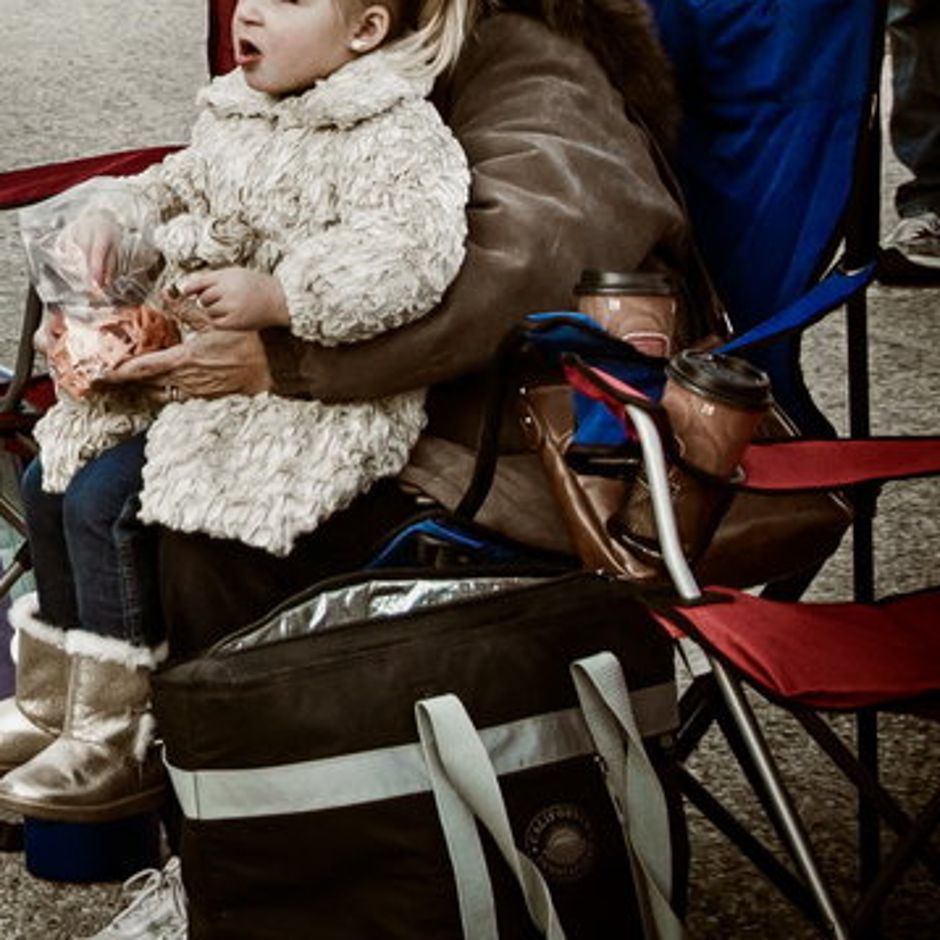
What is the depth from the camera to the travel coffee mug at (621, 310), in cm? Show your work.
Edge pixels: (575, 307), (679, 307)
Physical size parallel to the image plane ≈ 10.3 cm
Size in the image = 679 - 575 = 104 px
Focal length ≈ 4720 px
Distance = focal length × physical size / size in the image = 4720 × 10.3 / 104 = 467.5 cm
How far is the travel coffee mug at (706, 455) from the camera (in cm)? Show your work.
Edge pixels: (725, 355), (656, 556)
Physical size parallel to the image plane ≈ 19.6 cm
Size in the image = √((725 - 656)² + (556 - 355)²) = 213 px
Distance = focal length × physical size / size in the image = 4720 × 19.6 / 213 = 434.3 cm
